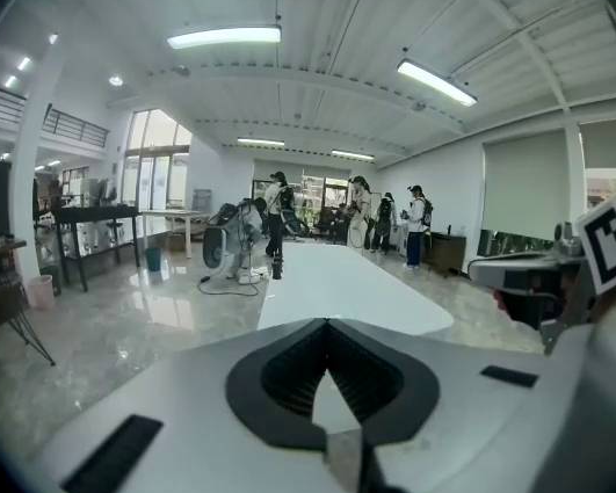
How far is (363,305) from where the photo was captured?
26.87 inches

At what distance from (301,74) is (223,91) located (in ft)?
4.741

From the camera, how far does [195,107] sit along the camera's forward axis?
258.2cm

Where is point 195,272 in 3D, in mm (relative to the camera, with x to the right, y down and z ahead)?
(-1553, 370, 2234)

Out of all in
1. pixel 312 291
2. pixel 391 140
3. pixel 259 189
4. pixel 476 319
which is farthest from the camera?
pixel 259 189

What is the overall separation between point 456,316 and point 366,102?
3.271 metres

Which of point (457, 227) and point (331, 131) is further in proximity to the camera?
point (331, 131)

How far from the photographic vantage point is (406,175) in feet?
12.680

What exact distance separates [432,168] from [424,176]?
0.284 meters

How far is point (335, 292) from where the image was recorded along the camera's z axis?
0.794m

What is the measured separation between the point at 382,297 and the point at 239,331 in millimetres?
1083

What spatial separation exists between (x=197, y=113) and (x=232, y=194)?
2227mm

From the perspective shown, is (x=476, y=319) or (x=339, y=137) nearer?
(x=476, y=319)

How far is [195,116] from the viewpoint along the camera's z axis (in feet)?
9.711

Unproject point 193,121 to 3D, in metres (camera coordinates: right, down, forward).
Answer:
(-2.693, -2.774, 3.069)

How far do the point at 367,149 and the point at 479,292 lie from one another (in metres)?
3.901

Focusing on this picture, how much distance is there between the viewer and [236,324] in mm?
1330

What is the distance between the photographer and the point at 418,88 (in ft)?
5.154

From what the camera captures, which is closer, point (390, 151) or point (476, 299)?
point (476, 299)

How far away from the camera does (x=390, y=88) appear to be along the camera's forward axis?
1.735 metres

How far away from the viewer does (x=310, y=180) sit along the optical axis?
4295 millimetres

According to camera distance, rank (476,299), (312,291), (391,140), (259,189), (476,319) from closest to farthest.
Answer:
(312,291)
(476,319)
(476,299)
(391,140)
(259,189)

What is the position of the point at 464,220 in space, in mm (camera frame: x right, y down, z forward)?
(2861, -419, 2480)
